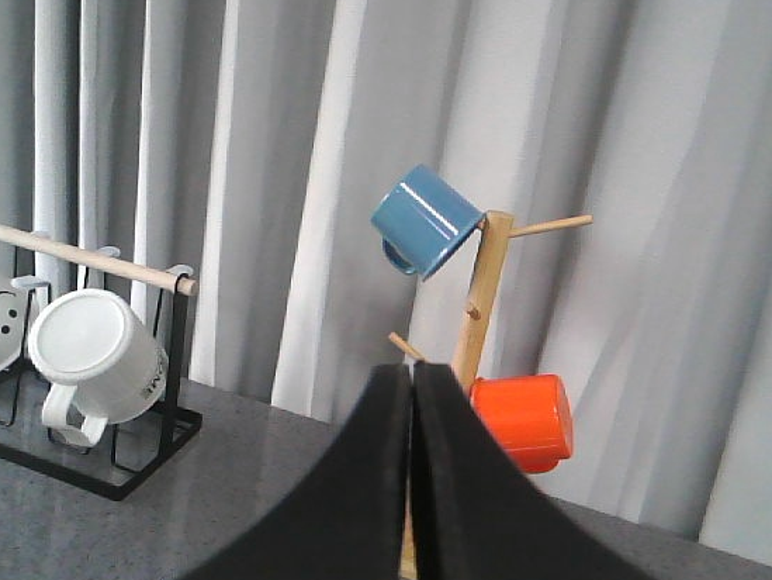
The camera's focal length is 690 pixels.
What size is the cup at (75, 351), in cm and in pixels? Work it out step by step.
Real span ≈ 11.6 cm
Edges: (44, 310), (128, 419)
Apparent span = √((128 - 44)² + (419 - 310)²) = 138 px
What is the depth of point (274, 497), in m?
0.62
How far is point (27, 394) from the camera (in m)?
0.68
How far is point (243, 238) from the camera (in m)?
0.73
